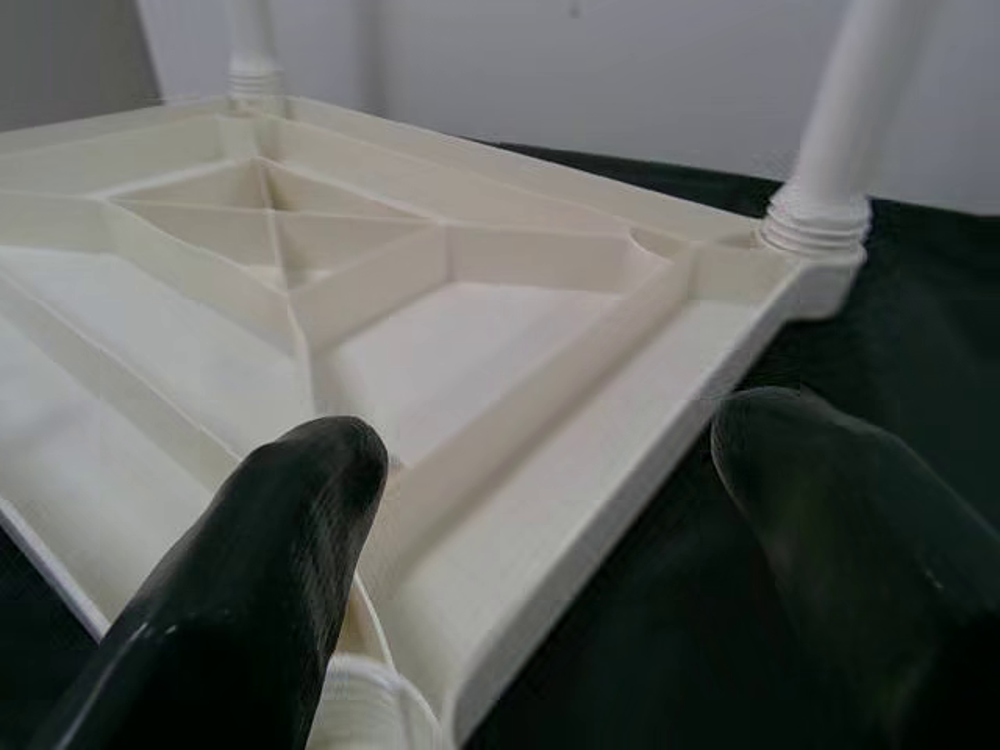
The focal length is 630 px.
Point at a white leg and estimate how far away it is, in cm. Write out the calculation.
Pixel: (255, 71)
Opposite edges: (231, 56), (275, 54)
Size in pixels = sqrt((275 - 231)^2 + (56 - 54)^2) = 44 px
Actual size ≈ 3.6 cm
Distance = focal length * actual size / size in pixels = 630 * 3.6 / 44 = 51.5 cm
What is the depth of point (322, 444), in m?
0.08
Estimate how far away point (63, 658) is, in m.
0.15
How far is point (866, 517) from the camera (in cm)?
6.6
